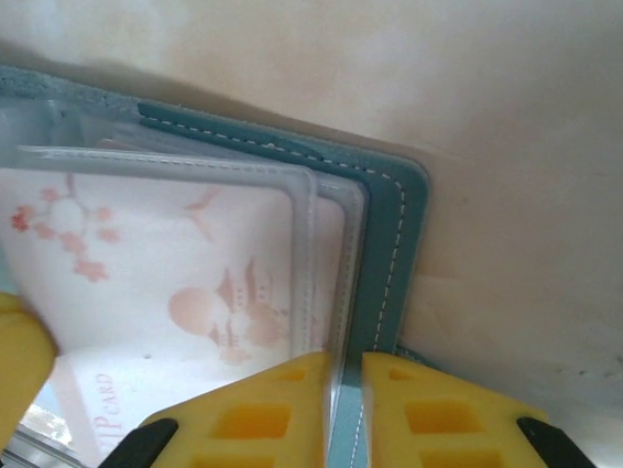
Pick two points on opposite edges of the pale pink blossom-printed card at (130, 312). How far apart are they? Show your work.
Real span: about 5.3 cm
Opposite edges: (36, 311), (288, 316)
Span in pixels = sqrt((288 - 36)^2 + (316 - 311)^2) = 252 px
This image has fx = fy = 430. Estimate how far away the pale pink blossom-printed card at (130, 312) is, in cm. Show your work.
Depth = focal length * real span / span in pixels = 430 * 5.3 / 252 = 9.0 cm
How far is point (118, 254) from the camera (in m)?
0.08
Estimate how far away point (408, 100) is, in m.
0.07
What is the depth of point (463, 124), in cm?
6.6
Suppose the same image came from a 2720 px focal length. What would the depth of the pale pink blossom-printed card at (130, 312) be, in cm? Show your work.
Depth = focal length * real span / span in pixels = 2720 * 5.3 / 252 = 57.2 cm
